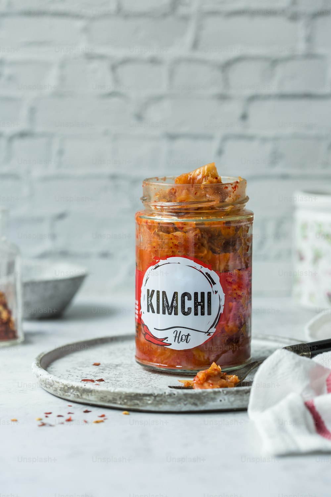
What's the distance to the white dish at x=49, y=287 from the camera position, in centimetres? The estimated depth of the white dish at x=49, y=287 from the camera is 82.7 cm.
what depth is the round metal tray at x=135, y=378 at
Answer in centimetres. Seen from the camera, the round metal tray at x=135, y=378 lies at a depth of 62.6 cm.
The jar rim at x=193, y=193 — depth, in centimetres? Looking through the camera, the jar rim at x=193, y=193 is about 61.2 cm away.
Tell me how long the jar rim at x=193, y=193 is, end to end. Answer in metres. At its longest, the jar rim at x=193, y=193 measures roughly 0.069 m.
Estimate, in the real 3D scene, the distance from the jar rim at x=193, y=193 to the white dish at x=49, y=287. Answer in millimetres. The 3D distance between the jar rim at x=193, y=193 and the white dish at x=49, y=287 comes to 258 mm.
